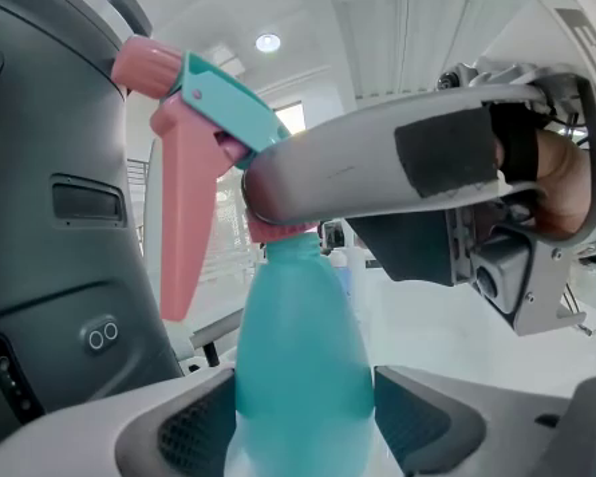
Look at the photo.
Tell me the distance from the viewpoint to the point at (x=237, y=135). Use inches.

3

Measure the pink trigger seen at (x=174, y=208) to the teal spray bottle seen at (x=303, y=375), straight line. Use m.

0.07

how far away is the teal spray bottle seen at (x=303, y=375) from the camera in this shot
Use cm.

6

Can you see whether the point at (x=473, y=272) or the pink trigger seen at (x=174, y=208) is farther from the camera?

point at (x=473, y=272)

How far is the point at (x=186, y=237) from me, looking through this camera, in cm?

6

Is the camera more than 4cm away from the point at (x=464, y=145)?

Yes

